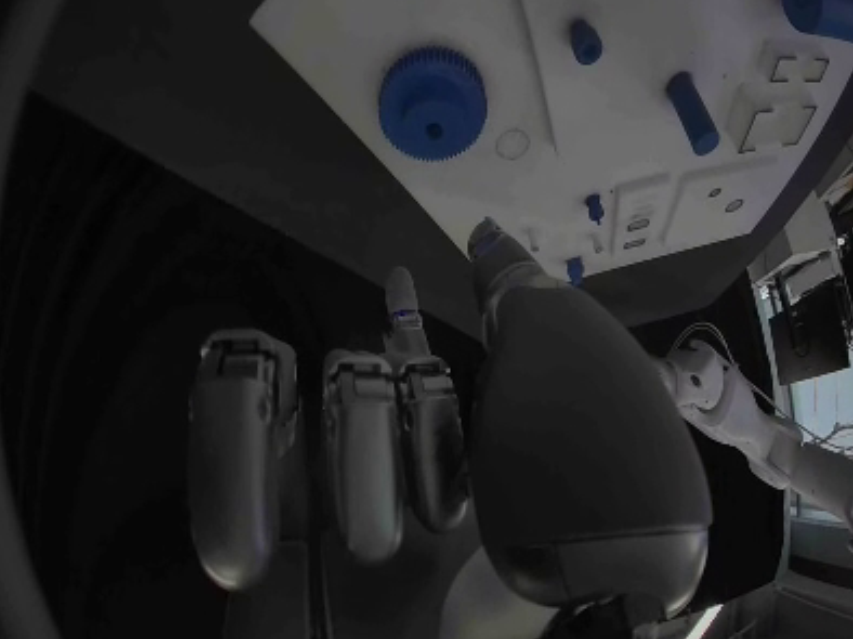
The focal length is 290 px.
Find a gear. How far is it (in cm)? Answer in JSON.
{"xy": [434, 98], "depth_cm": 12.9}
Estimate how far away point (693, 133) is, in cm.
11.4
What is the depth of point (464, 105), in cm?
13.9
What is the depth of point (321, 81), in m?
0.125
